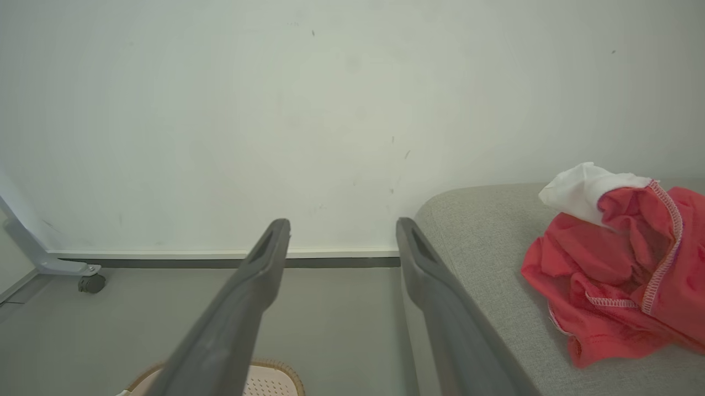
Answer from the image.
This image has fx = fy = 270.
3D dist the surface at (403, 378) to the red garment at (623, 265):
46 centimeters
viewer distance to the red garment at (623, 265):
20 centimeters
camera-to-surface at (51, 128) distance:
63 centimeters
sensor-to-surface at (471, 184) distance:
64 centimeters
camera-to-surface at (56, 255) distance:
82 centimeters
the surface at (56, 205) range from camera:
75 centimeters
